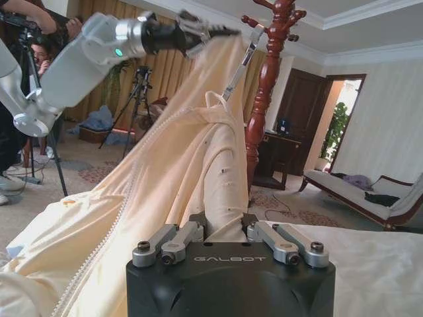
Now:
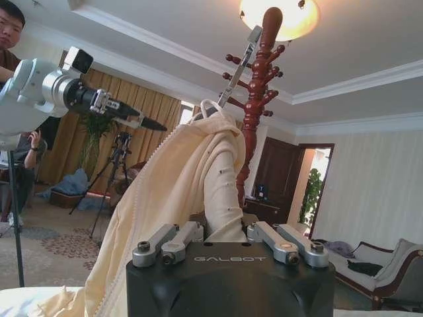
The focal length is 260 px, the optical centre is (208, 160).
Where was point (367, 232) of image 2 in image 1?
[389, 166]
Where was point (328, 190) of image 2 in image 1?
[353, 125]
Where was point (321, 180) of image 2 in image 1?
[347, 115]
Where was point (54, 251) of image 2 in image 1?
[90, 180]
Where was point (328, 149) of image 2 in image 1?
[359, 81]
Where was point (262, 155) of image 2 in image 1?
[286, 88]
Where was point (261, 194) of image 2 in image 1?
[283, 128]
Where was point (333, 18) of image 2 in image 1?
out of view
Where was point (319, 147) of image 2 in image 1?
[348, 79]
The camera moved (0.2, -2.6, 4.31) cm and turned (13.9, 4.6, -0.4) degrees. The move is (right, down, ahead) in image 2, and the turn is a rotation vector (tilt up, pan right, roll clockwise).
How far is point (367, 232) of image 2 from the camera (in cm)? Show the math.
In image 1: (389, 166)
Lens distortion: small
Corrected for the turn = (389, 166) rotated by (-13.9, -4.6, 0.4) degrees = (365, 230)
Parallax in x = 365 - 367 = -2 px, too small to triangulate
Estimated depth: about 366.3 cm
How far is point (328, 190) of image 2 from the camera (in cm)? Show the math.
In image 1: (353, 125)
Lens distortion: small
Corrected for the turn = (353, 125) rotated by (-13.9, -4.6, 0.4) degrees = (326, 189)
Parallax in x = 326 - 328 = -2 px, too small to triangulate
Estimated depth: about 452.7 cm
